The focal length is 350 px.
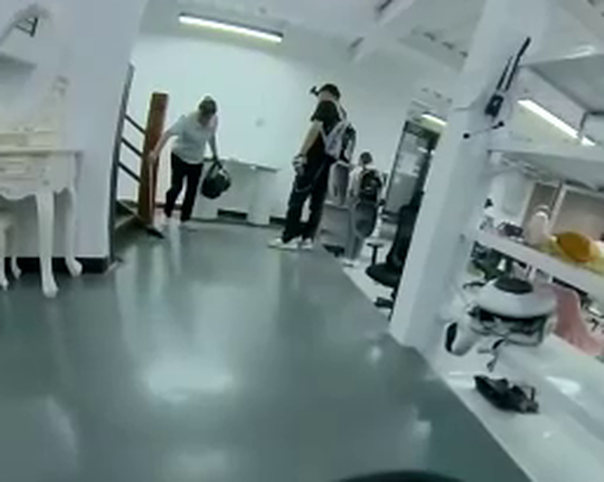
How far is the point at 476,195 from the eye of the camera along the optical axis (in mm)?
1643

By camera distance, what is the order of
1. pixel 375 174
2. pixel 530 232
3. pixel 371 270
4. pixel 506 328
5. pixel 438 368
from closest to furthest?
pixel 506 328 < pixel 530 232 < pixel 438 368 < pixel 371 270 < pixel 375 174

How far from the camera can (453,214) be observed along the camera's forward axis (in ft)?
5.486

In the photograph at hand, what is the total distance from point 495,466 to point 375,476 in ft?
2.747

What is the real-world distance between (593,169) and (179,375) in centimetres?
182.8

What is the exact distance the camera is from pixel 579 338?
162.6 centimetres

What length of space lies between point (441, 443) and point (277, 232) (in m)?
3.974

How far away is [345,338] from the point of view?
1940mm

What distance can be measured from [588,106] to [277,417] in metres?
2.132

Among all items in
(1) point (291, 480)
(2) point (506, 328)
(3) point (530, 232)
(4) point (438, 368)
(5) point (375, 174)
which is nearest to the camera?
(1) point (291, 480)

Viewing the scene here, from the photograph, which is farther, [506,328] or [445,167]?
[445,167]

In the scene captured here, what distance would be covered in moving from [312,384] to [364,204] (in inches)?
138.17

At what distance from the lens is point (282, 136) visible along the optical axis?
5207 millimetres

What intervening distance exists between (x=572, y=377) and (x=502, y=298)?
440 mm

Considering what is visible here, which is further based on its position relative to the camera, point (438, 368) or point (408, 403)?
point (438, 368)

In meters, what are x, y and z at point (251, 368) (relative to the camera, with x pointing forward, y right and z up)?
(1.535, -0.239, -0.526)

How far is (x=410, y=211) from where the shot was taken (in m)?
3.310

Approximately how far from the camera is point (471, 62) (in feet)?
5.541

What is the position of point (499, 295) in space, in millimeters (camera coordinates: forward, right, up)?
(1278, 781, -188)

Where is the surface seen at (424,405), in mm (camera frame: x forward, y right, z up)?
(1305, 479, -677)

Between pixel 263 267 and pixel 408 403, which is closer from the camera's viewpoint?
pixel 408 403

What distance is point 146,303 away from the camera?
215.8 centimetres

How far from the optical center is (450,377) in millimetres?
1790
